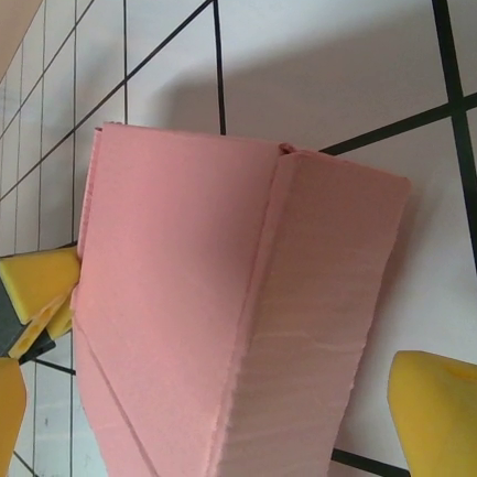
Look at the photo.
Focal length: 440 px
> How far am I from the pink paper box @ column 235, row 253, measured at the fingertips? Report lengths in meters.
0.029 meters
